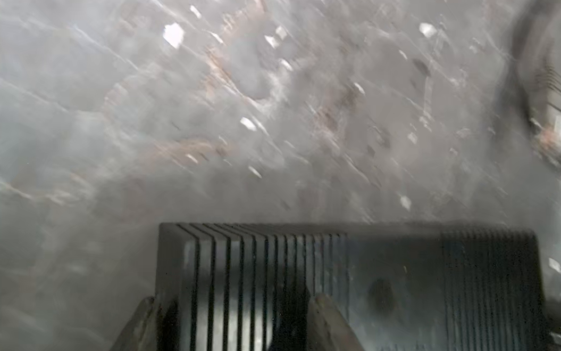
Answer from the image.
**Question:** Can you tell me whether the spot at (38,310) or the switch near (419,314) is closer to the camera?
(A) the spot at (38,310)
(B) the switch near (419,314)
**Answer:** (A)

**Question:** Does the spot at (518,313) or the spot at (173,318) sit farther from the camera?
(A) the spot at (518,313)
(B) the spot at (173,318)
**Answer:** (A)

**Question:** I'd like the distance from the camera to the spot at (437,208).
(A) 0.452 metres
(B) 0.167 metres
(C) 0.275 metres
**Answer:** (B)

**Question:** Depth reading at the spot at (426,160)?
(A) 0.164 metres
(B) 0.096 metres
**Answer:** (A)

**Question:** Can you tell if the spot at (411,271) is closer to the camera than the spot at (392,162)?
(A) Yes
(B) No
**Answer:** (A)

